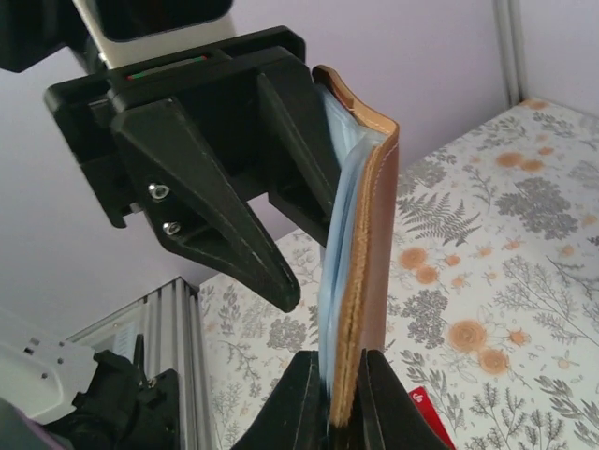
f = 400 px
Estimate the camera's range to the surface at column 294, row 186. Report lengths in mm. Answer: About 176mm
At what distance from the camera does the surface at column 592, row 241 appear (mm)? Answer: About 446mm
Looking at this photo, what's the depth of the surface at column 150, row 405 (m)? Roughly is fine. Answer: About 0.55m
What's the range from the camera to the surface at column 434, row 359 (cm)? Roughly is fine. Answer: About 43cm
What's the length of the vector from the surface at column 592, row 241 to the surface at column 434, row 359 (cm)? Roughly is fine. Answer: About 24cm
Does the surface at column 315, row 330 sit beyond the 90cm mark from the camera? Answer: No
